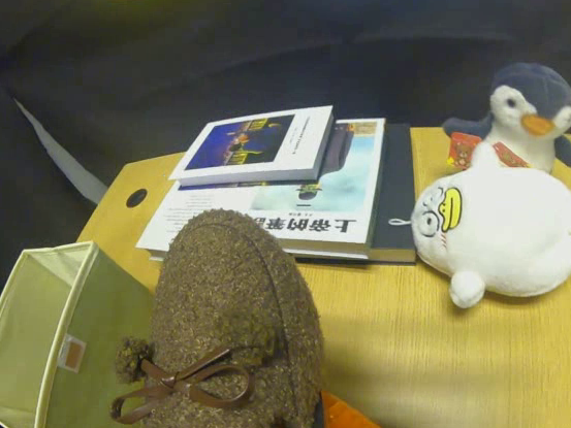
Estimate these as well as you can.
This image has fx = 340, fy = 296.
Operator: Please compare the wooden table at 567,373 and the books at 287,189 and say which is nearer to the camera. Reply in plain English.
Robot: In the comparison between the wooden table at 567,373 and the books at 287,189, the closer to the camera is the wooden table.
Operator: Could you figure out which of the surface at 186,390 and the surface at 289,204 is farther away? Reply in plain English.
Robot: Of the surface at 186,390 and the surface at 289,204, the more remote from the camera is the surface at 289,204.
Operator: Which one is more distant from the lens: the surface at 315,259 or the olive fabric storage box at 59,365? Reply in plain English.
Robot: Comparing the olive fabric storage box at 59,365 and the surface at 315,259, the more distant object is the surface at 315,259.
